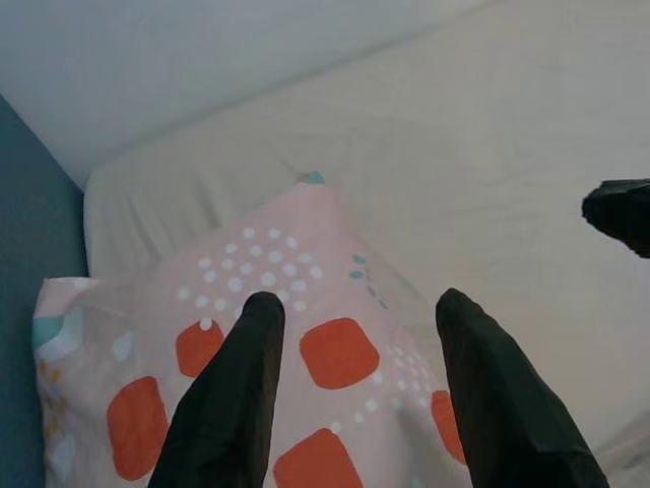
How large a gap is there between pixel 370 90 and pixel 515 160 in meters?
0.345

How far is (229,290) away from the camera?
0.366m

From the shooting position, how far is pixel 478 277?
49.5 cm

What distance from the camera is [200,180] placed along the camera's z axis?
2.432 feet

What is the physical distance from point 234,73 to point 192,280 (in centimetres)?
63.6

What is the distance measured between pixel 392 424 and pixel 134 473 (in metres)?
0.181

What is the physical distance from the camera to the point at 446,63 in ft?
2.791

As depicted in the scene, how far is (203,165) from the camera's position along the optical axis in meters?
0.772

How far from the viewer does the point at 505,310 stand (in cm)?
46.1

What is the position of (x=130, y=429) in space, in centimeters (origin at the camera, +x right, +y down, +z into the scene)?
(-14.4, 13.6, 30.1)

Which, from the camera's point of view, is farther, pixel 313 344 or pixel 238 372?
pixel 313 344

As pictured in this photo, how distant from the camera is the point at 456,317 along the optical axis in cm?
9.4

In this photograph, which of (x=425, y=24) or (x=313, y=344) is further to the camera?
(x=425, y=24)

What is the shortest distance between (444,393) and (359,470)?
0.107 m

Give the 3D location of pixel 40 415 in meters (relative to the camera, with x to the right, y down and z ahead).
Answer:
(-0.268, 0.160, 0.383)

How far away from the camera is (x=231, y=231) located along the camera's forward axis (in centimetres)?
41.8

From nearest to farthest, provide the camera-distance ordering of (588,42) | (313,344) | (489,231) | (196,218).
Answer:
(313,344), (489,231), (196,218), (588,42)

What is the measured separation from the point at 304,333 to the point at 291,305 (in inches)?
1.18

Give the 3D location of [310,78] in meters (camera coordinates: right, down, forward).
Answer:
(-0.038, -0.365, 0.911)

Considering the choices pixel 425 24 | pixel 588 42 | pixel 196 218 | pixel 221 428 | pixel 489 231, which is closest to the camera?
pixel 221 428

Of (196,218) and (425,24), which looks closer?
(196,218)

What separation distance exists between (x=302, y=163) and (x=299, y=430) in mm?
509

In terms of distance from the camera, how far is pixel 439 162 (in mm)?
644
